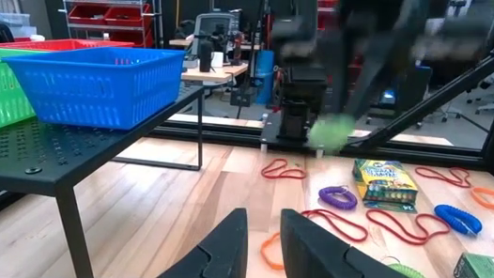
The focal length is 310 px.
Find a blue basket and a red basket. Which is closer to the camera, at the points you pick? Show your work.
Blue basket: at (96, 87), depth ≈ 24.3 cm
Red basket: at (120, 15), depth ≈ 420.3 cm
Compare the depths: 24.3 < 420.3
Closer to the camera: blue basket
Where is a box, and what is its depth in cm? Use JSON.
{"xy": [388, 189], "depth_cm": 43.0}
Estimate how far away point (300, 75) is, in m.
0.527
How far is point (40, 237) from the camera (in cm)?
34.4
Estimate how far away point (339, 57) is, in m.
0.262
